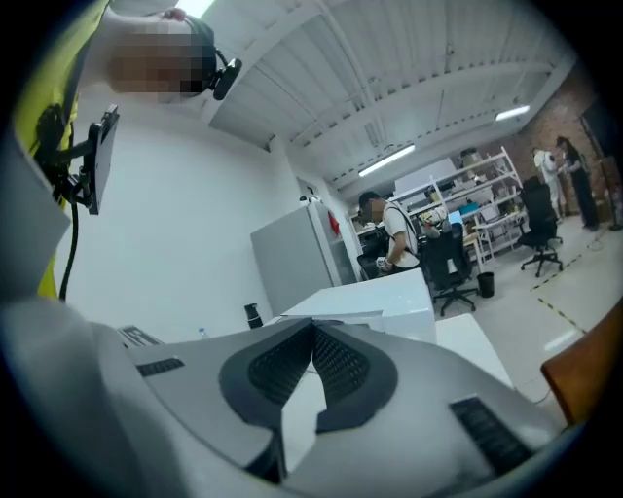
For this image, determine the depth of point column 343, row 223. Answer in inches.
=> About 120.2 inches.
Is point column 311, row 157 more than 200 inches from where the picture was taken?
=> No.
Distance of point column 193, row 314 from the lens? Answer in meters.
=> About 0.651 meters.
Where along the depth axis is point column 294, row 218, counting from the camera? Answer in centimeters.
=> About 88.8 centimeters.
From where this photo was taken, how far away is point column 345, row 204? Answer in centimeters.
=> About 374.8 centimeters.
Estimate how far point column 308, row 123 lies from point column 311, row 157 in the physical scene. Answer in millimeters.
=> About 696 millimeters.
